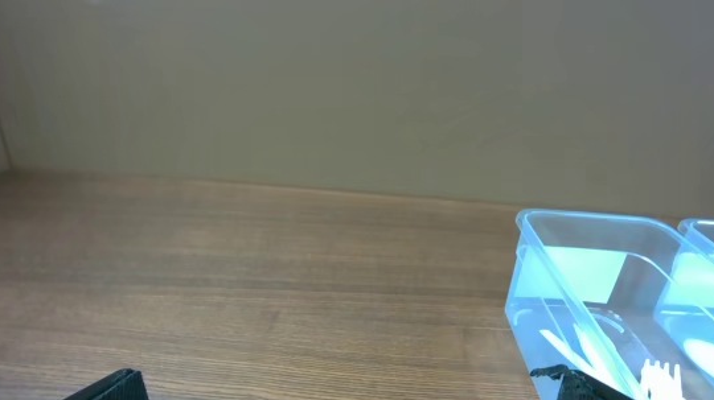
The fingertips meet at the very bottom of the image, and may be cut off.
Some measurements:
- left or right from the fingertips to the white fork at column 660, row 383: right
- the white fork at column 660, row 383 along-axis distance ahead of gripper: 180 mm
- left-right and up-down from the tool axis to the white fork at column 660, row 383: 241 mm to the right and 177 mm down
